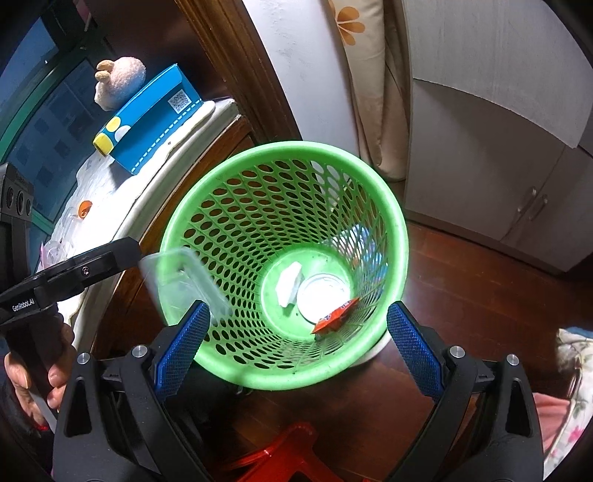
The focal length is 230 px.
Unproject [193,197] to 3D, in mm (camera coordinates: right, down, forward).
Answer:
(-134, -54, 266)

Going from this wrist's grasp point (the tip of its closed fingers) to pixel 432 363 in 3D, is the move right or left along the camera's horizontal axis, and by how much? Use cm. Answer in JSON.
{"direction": "right", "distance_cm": 4.8}

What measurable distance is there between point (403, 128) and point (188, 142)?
2.151 feet

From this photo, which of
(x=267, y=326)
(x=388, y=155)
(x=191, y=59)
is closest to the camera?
(x=191, y=59)

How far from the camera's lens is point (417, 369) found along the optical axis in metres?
0.073

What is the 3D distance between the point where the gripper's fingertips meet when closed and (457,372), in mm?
93

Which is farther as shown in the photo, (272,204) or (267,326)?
(267,326)

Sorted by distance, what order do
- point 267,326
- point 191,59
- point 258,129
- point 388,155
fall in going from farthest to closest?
point 388,155 → point 267,326 → point 258,129 → point 191,59

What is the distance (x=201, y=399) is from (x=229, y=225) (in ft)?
1.242

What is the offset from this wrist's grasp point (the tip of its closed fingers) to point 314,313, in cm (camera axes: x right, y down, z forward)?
(2.8, 9.7, 26.5)

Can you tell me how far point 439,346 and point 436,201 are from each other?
0.612m

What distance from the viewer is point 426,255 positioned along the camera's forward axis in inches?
25.72

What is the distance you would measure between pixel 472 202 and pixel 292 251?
48.6 centimetres

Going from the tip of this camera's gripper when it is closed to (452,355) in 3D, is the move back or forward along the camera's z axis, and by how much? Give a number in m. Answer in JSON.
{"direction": "back", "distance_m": 0.067}

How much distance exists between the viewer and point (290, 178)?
31.5 cm

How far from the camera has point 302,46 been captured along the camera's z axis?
0.346 meters

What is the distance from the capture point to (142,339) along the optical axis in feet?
0.928

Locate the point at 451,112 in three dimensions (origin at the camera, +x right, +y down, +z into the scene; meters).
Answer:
(0.292, -0.242, 0.311)

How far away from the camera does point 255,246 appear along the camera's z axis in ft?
1.332

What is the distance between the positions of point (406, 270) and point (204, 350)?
7.74 inches

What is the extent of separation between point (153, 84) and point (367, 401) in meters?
0.830

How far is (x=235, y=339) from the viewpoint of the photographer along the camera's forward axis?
257 mm

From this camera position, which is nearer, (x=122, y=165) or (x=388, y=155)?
(x=122, y=165)

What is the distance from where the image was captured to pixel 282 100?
34.1cm

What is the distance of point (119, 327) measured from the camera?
0.241 m

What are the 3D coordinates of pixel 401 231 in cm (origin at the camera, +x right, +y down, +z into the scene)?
(9.3, -0.7, 19.3)
